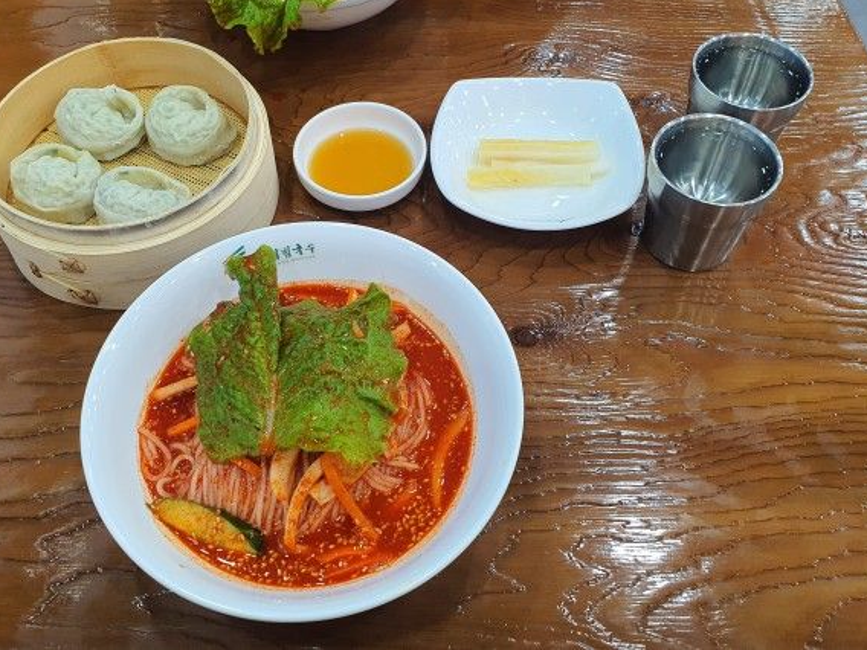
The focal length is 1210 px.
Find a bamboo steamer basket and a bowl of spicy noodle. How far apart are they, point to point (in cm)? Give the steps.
Bamboo steamer basket: pixel (124, 244), depth ≈ 65.3 cm
Bowl of spicy noodle: pixel (302, 421), depth ≈ 57.0 cm
Difference in the image plane ≈ 12.9 cm
Depth difference = 65.3 − 57.0 = 8.3 cm
Straight-line distance = √(difference in the image plane² + depth difference²) = √(12.9² + 8.3²) = 15.3 cm
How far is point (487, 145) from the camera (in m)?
0.744
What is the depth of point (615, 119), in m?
0.749
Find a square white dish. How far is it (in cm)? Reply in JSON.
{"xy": [538, 122], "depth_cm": 77.1}
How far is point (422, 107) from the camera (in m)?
0.792
